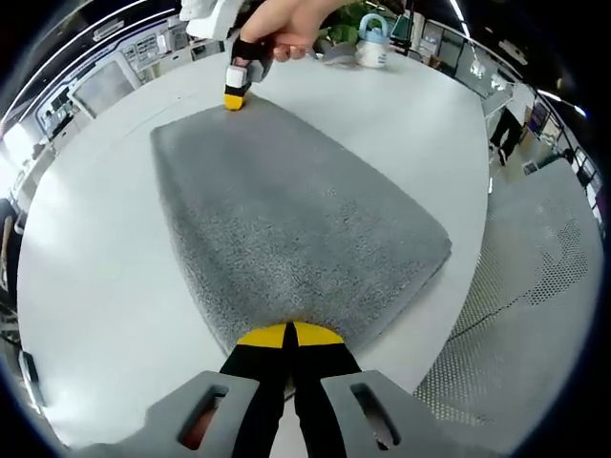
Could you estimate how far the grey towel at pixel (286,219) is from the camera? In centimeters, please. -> 14.2 cm
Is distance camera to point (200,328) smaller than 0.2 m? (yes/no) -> Yes
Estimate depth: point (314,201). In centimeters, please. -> 15.1 cm
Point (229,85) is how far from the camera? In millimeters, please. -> 177 mm
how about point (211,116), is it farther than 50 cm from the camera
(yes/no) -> No
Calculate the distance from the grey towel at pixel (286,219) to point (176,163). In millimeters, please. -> 136 mm
